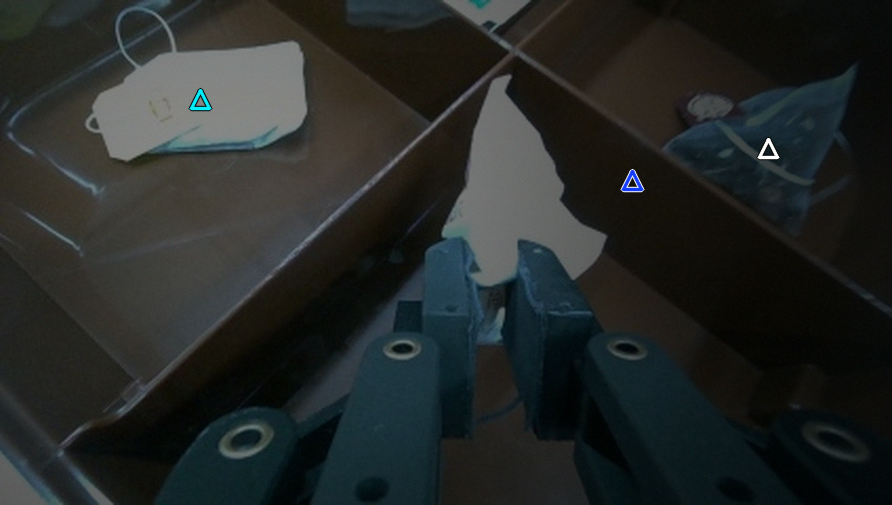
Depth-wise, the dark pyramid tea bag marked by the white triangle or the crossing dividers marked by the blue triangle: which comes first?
The crossing dividers.
